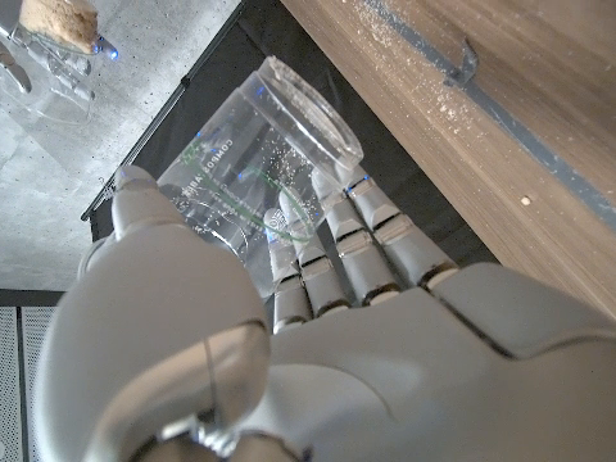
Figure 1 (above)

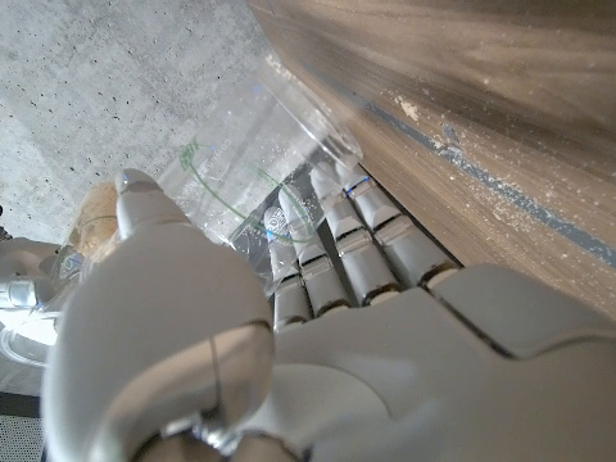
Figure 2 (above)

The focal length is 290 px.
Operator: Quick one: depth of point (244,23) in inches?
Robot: 27.1 in
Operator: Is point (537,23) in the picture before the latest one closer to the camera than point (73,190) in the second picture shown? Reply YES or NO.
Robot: YES
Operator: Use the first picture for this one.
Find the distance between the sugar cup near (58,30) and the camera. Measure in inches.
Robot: 11.7 in
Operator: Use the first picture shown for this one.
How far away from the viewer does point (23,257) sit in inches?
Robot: 43.7 in
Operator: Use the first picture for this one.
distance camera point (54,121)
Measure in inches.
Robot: 31.9 in
